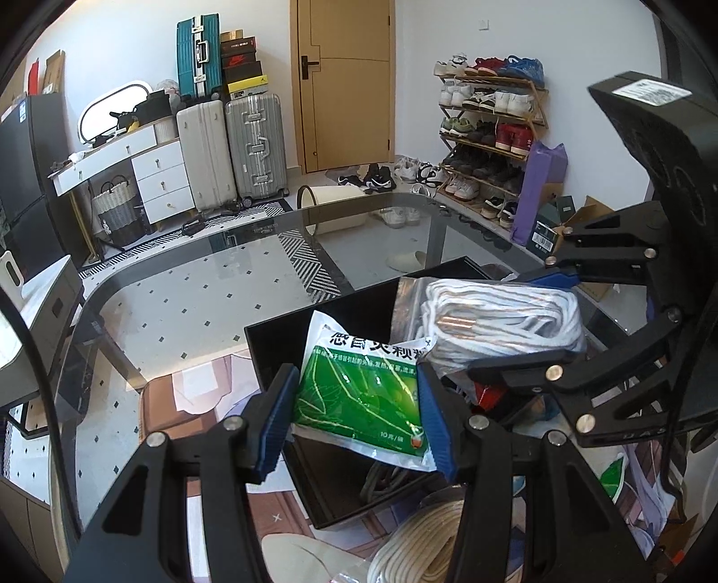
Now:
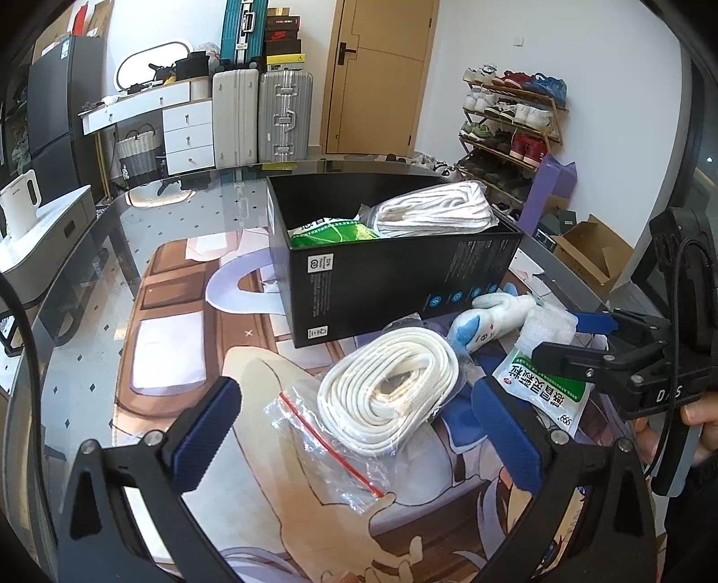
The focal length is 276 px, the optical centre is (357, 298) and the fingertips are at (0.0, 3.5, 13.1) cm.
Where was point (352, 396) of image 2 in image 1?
[402, 576]
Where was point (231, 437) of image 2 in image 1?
out of view
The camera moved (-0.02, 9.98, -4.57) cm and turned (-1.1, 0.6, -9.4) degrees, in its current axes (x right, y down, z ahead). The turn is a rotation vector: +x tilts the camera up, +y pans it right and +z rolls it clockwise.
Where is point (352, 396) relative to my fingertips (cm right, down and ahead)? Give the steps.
In image 1: (402, 576)
Lens distortion: too large to triangulate
Depth by eye ≈ 12.9 cm
Right of the camera ≈ -0.2 cm
Down from the camera ≈ 4.8 cm
From the fingertips = (right, down, depth) − fingertips = (-0.2, 4.8, 12.9) − (0.0, 3.5, 13.1) = (-0.2, 1.3, -0.2) cm
Between the fingers? maybe
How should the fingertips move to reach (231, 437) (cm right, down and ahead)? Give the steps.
In image 1: out of view, so can't triangulate
Depth by eye ≈ 11.9 cm
Right of the camera ≈ -6.5 cm
Down from the camera ≈ 7.2 cm
From the fingertips = (right, down, depth) − fingertips = (-6.5, 7.2, 11.9) − (0.0, 3.5, 13.1) = (-6.5, 3.7, -1.2) cm
Between the fingers? no
